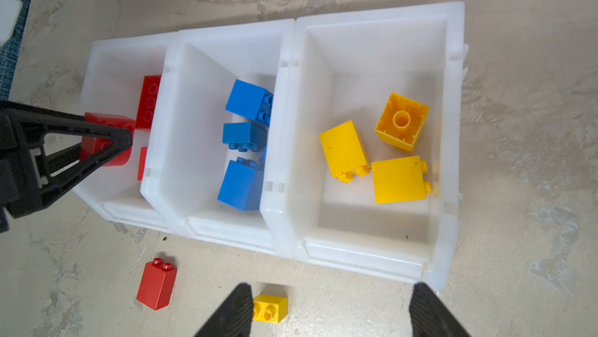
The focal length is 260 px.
In reality, the yellow lego seen at (399, 126) is 3 cm wide.
In reality, the yellow brick seen at (399, 181) is 4 cm wide.
The actual distance between the yellow lego seen at (399, 126) and the small blue brick seen at (251, 100) is close to 15 cm.
